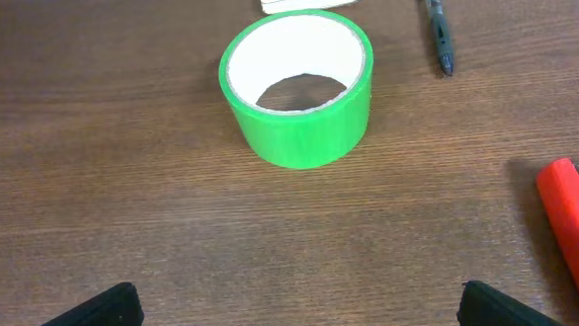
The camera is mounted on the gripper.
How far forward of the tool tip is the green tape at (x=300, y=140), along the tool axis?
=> 4.1 in
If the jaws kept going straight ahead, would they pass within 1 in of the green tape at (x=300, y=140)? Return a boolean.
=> true
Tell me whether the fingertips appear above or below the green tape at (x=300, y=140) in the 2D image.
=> below
